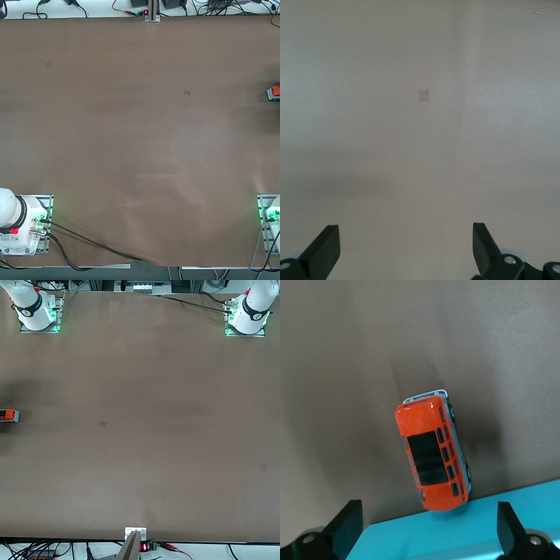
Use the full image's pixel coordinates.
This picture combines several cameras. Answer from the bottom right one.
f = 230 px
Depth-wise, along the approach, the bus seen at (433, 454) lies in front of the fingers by 4.8 cm.
